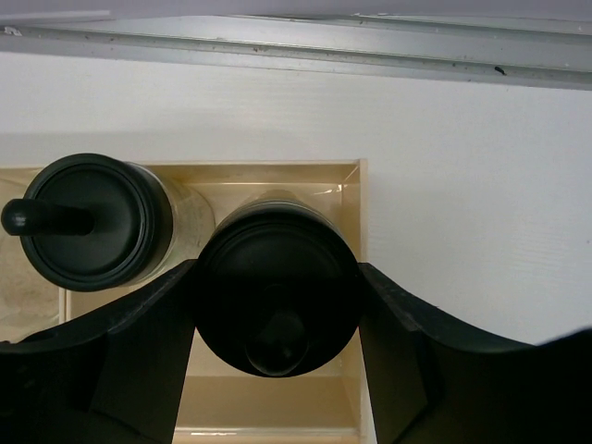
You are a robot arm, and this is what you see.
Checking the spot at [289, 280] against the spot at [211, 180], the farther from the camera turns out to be the spot at [211, 180].
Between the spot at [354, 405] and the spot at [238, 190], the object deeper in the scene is the spot at [238, 190].
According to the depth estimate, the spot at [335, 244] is 123 mm from the camera.
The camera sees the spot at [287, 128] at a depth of 269 mm.
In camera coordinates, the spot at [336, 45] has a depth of 279 mm.
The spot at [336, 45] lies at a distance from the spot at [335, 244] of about 215 mm.
